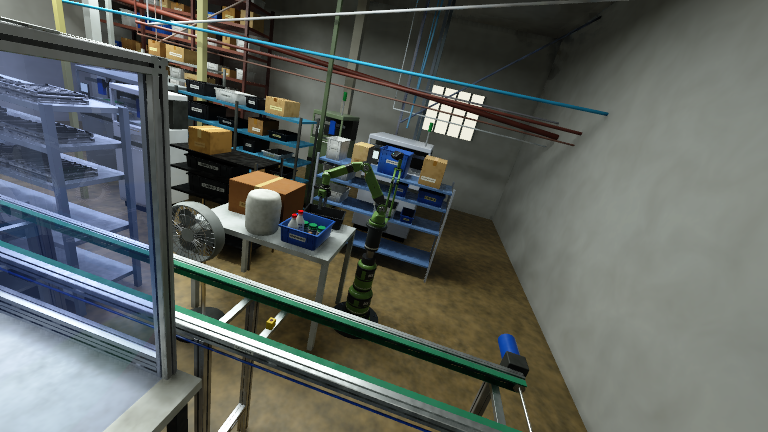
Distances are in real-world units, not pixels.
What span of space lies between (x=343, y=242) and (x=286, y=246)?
0.42 metres

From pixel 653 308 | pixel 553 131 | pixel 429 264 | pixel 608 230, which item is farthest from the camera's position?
pixel 553 131

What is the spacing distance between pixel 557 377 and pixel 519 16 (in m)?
5.17

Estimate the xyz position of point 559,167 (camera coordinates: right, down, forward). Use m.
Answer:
(2.290, -0.633, 3.762)

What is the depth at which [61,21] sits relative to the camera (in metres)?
2.76

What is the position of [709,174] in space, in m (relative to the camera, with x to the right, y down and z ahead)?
(1.914, -0.244, 1.695)

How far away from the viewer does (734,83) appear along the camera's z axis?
1.71 meters

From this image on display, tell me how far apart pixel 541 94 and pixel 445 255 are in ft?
12.51

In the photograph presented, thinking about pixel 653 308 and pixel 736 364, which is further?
pixel 653 308

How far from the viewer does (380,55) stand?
19.372ft

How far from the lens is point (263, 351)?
0.95m

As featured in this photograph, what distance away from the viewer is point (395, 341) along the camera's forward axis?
1.12m

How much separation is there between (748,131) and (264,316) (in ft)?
10.79

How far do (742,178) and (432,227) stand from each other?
228.3 centimetres

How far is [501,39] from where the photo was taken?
17.701 feet

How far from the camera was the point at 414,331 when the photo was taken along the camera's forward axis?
8.461ft

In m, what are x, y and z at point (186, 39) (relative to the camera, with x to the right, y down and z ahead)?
(-3.779, -3.377, 5.516)

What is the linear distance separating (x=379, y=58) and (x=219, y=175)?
14.960 feet

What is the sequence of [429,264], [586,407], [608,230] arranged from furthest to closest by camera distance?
[429,264] → [608,230] → [586,407]

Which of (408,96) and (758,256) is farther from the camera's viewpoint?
(408,96)

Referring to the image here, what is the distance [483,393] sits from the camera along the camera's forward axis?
3.752 feet

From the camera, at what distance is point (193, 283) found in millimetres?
2174

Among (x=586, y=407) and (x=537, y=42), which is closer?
(x=586, y=407)
